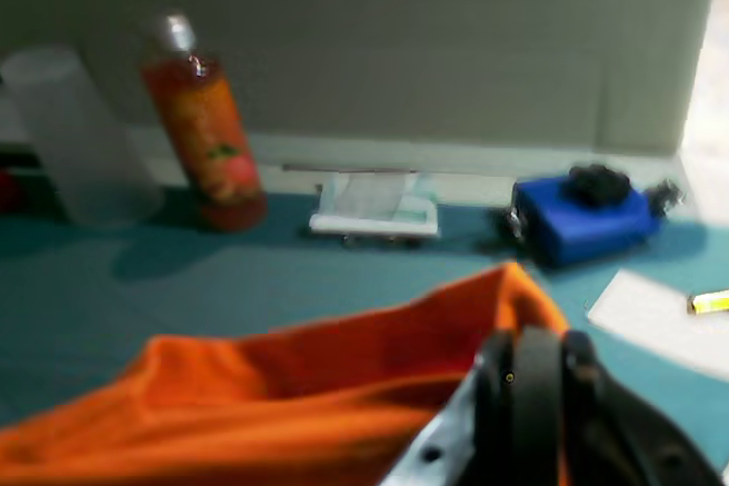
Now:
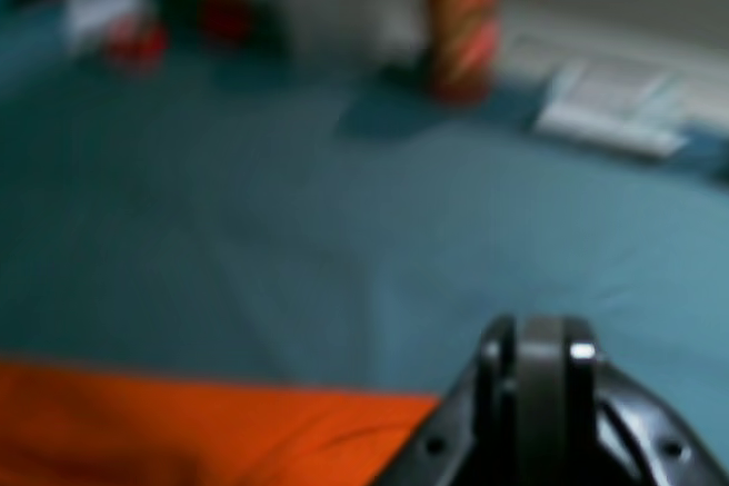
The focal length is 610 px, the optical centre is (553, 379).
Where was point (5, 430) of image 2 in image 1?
out of view
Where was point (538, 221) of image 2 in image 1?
[314, 317]
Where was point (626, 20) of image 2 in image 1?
[382, 130]
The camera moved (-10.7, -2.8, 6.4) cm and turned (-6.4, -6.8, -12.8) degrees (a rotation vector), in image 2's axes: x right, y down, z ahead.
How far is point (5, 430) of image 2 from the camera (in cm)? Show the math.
In image 1: out of view, so can't triangulate
Depth ~ 31.9 cm
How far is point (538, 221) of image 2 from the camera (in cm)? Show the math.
In image 1: (314, 317)
Lens distortion: small
Without the rotation = (314, 317) rotated by (6.4, 6.8, 12.8) degrees = (416, 208)
Parallax in x = 416 - 538 = -122 px
Pixels from centre = 416 - 553 = -137 px
Depth = (focal length * move right - pixels from centre * move ahead) / parallax = (610 * (-10.7) - (-137) * 6.4) / (-122) = (-6527 - (-876.8)) / (-122) = -5650.2 / (-122) = 46.3 cm
